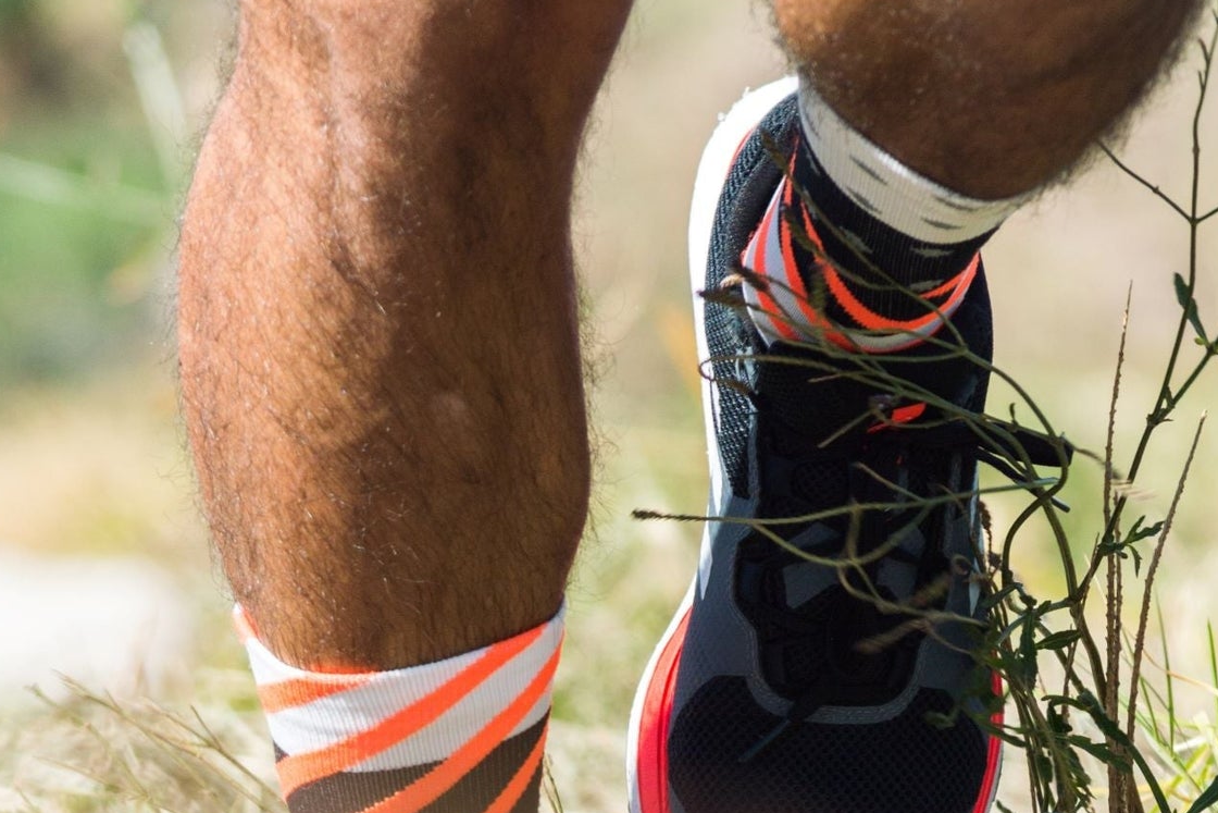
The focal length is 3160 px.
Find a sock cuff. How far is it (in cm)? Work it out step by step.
Pixel: (404, 702)
Edges: (268, 721), (552, 684)
Size in pixels = sqrt((552 - 268)^2 + (721 - 684)^2) = 286 px
Actual size ≈ 8.9 cm
Distance from the camera = focal length * actual size / size in pixels = 3160 * 8.9 / 286 = 98.3 cm
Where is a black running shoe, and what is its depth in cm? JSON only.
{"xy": [818, 613], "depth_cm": 106.1}
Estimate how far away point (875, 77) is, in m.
0.919
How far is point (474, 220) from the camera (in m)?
0.940
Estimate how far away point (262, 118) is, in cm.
95.8
